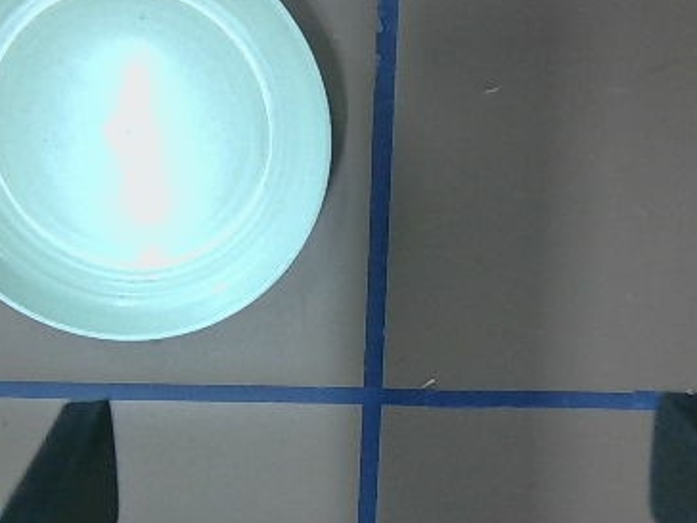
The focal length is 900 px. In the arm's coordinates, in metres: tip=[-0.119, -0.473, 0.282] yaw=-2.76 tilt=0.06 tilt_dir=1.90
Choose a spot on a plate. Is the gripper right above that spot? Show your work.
Plate: pixel (117, 129)
Where the gripper would land: (356, 125)
Error right in the image ≈ -0.115 m
Error up in the image ≈ 0.001 m
Image right, in the arm's axes = (cos(yaw), sin(yaw)) = (cos(-2.76), sin(-2.76)) = (-0.928, -0.372)
Image up, in the arm's axes = (-sin(yaw), cos(yaw)) = (0.372, -0.928)
Move = error right × image right + error up × image up = -0.115 × (-0.928, -0.372) + 0.001 × (0.372, -0.928) = (0.107, 0.042) m
Goal = tip + move = (-0.119, -0.473) + (0.107, 0.042) = (-0.012, -0.431) m
Distance to move = √(0.107² + 0.042²) = 0.115 m
Lined up (within 0.02 m)? 0.115 ≥ 0.02, so no
